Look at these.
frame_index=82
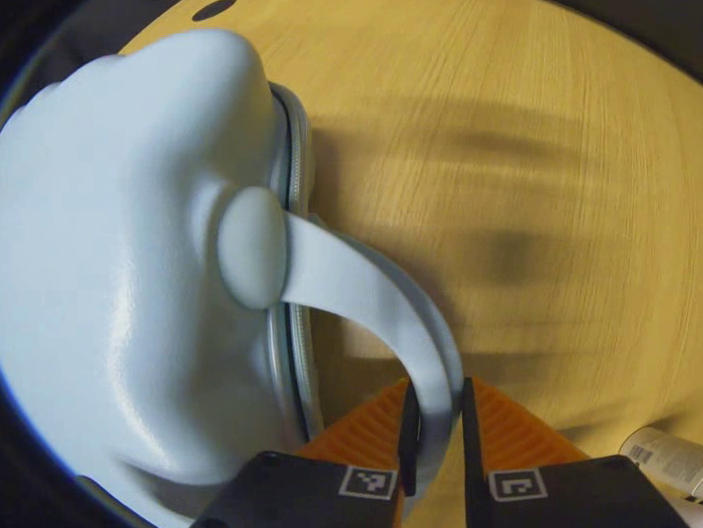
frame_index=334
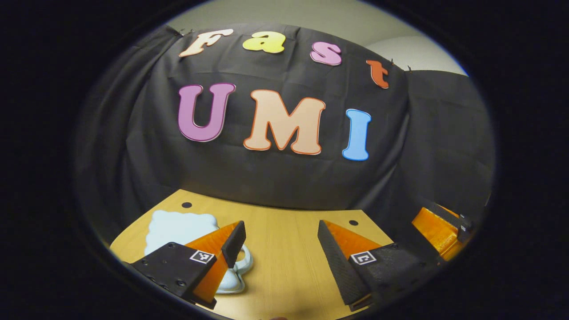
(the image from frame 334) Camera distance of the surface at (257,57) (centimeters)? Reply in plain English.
The camera is separated from the surface at (257,57) by 47.9cm.
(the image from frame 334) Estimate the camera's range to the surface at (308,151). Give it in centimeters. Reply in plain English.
Seen from the camera, the surface at (308,151) lies at a depth of 61.9cm.
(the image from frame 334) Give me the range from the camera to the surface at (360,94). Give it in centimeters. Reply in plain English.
The z-distance from the camera to the surface at (360,94) is 58.1cm.
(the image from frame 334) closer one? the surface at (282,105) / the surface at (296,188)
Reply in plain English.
Between the surface at (282,105) and the surface at (296,188), the one more in the foreground is the surface at (282,105).
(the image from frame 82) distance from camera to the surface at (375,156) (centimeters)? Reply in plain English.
The surface at (375,156) is at a depth of 18.0cm.
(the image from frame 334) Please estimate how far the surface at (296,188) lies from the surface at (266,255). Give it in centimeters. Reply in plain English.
As the crow flies, the surface at (296,188) to the surface at (266,255) is 37.4cm.
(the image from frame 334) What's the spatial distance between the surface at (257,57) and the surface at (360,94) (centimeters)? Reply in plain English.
The segment joining the surface at (257,57) and the surface at (360,94) has a length of 55.6cm.
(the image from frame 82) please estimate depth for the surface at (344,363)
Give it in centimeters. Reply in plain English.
Seen from the camera, the surface at (344,363) lies at a depth of 17.6cm.
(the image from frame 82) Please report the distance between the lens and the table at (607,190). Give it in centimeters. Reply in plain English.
The depth at the table at (607,190) is 16.1cm.
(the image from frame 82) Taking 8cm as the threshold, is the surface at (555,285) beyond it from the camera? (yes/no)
yes
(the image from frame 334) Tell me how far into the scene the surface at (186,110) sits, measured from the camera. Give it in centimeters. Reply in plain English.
The camera is separated from the surface at (186,110) by 50.6cm.
